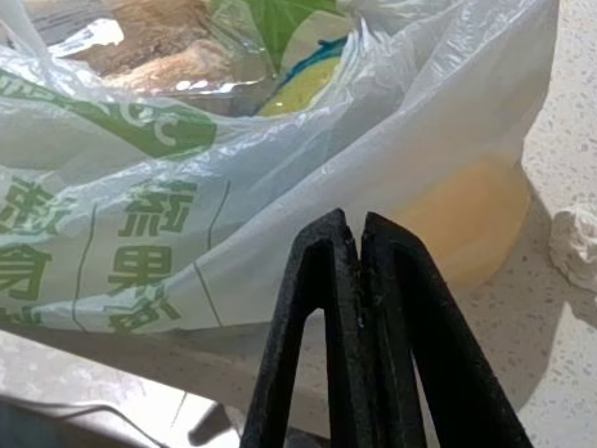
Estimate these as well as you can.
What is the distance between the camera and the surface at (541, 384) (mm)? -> 383
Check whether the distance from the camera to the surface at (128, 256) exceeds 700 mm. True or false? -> false
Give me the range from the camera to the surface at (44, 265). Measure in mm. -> 302
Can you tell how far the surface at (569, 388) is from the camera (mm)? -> 383
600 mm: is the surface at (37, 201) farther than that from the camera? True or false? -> false
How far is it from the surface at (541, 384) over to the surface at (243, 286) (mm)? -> 158
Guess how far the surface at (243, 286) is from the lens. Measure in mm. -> 316
